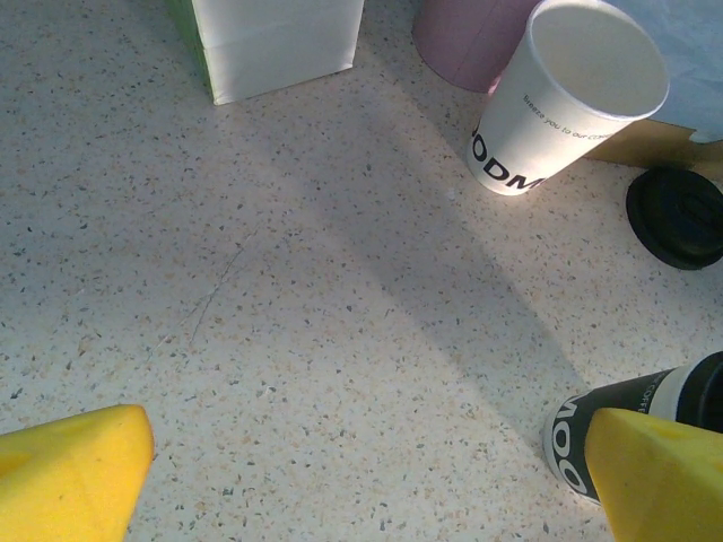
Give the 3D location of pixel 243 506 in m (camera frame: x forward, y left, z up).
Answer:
(0.231, 0.062, -0.125)

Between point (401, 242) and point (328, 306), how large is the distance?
0.07m

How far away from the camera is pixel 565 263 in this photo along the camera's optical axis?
0.32 metres

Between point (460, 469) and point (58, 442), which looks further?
point (460, 469)

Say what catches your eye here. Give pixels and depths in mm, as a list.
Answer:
- white paper takeout cup (565,102): 230 mm

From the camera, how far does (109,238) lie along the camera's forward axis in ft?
0.86

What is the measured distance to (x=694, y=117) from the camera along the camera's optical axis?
13.67 inches

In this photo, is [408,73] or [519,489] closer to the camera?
[519,489]

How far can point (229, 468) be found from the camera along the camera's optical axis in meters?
0.24

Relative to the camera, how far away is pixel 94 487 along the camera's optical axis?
0.08 metres

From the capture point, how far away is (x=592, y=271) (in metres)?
0.33

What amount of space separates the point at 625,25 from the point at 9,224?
380 mm

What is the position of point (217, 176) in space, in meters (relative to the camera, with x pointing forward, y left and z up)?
(0.289, 0.095, 0.062)

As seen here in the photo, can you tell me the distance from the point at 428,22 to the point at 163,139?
21.9cm

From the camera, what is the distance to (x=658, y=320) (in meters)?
0.33

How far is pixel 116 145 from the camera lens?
28.2 centimetres

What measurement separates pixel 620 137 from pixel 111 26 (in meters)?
0.38
